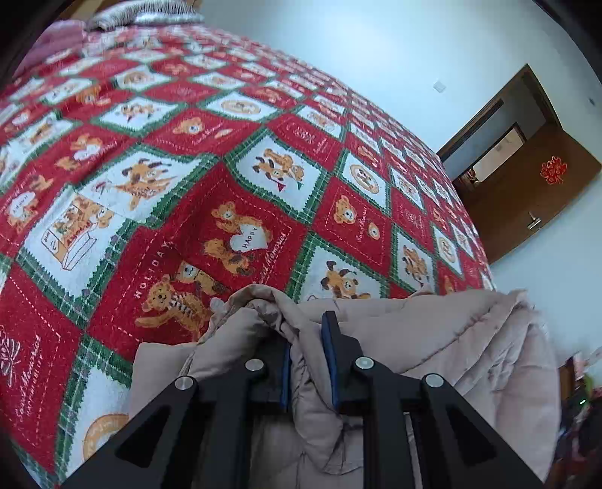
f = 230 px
Question: Can you measure point x=297, y=411 to point x=451, y=288? Report lengths in cm. Leave out the unit.
Answer: 29.2

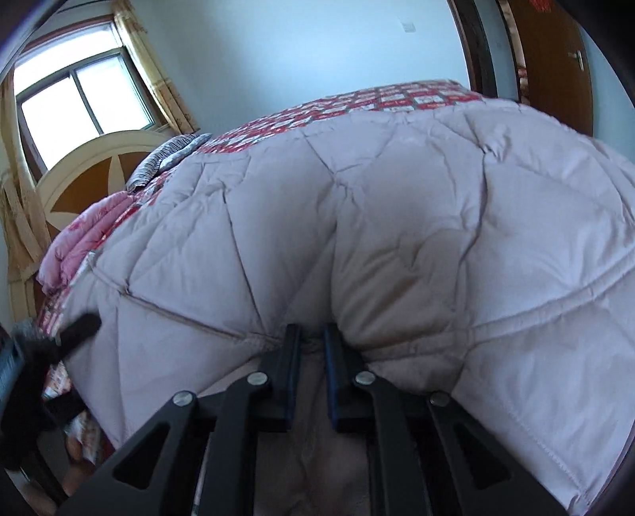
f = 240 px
Question: Can you measure point x=486, y=249 to the striped pillow at pixel x=170, y=158? Report lengths in cm. Leave out the unit.
Answer: 153.7

